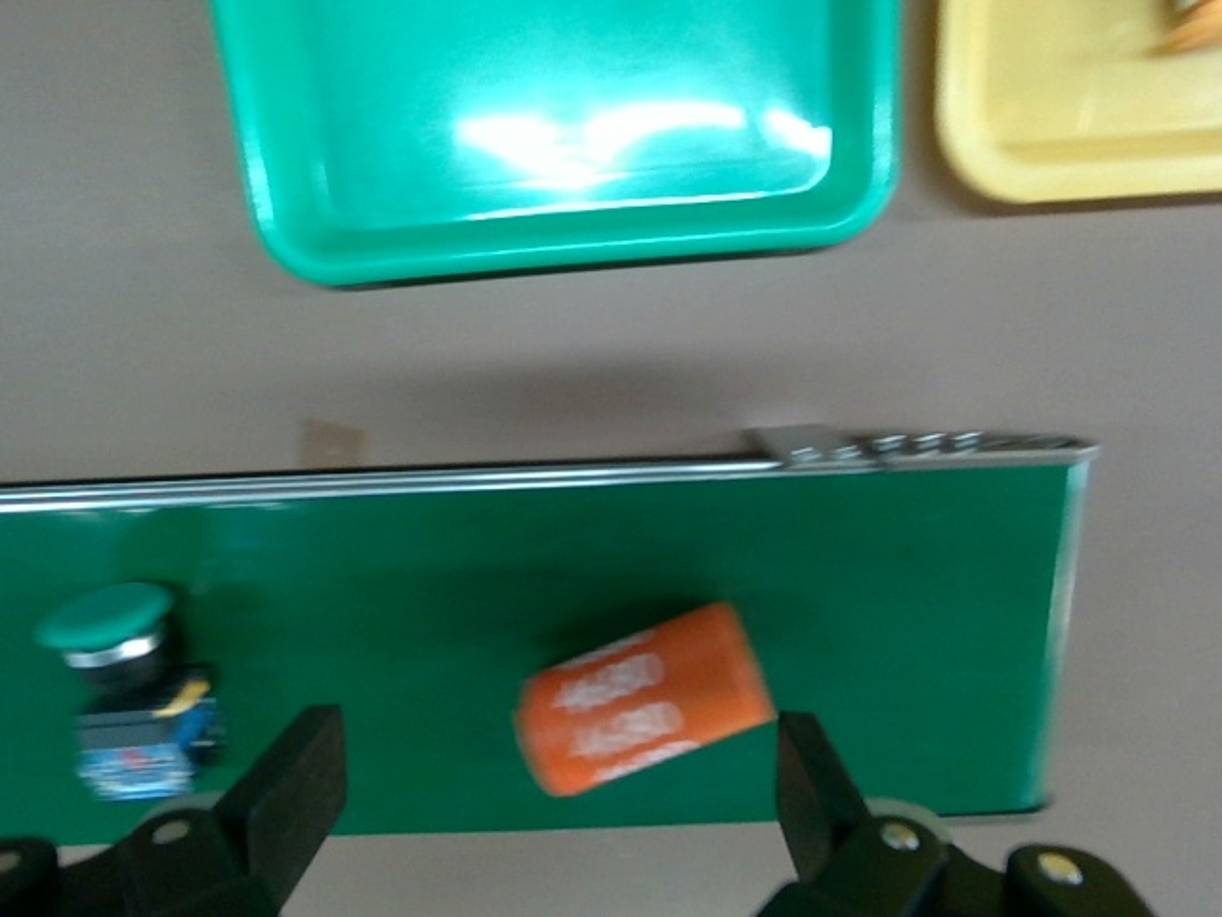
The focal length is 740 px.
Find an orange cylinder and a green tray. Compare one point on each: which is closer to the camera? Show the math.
Orange cylinder: at (646, 696), depth ~ 23.8 cm
Green tray: at (552, 136), depth ~ 30.3 cm
Compare the depths: 23.8 < 30.3
Closer to the camera: orange cylinder
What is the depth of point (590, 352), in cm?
32.5
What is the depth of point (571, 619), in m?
0.282
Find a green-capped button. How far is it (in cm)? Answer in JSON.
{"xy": [117, 688], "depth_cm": 25.8}
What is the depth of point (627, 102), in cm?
30.0
